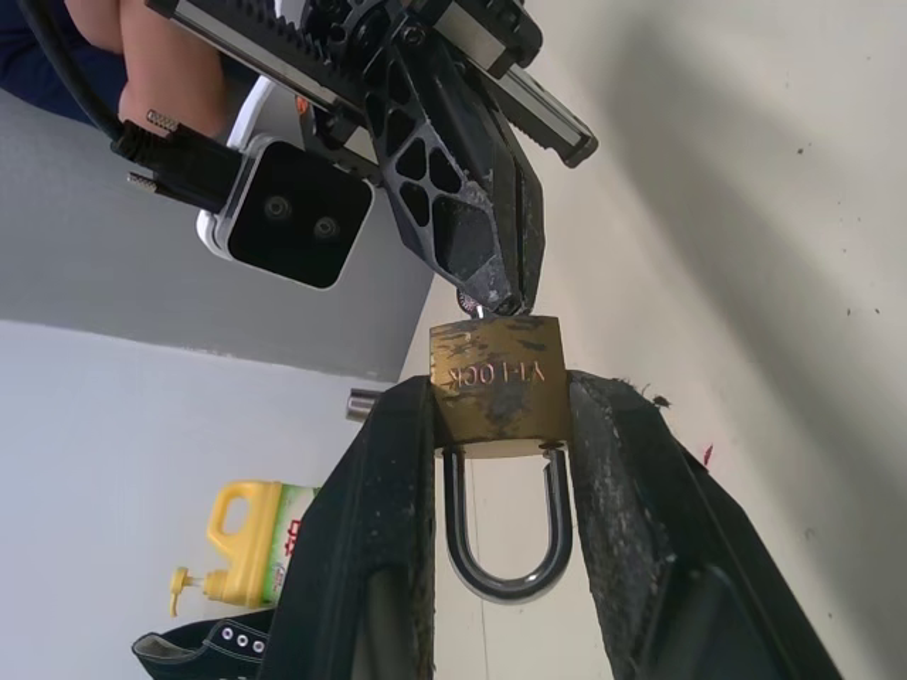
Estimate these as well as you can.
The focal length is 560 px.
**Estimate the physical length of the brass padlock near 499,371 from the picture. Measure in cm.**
4.8 cm

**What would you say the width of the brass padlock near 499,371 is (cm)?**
2.1 cm

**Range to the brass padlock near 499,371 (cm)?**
9.4 cm

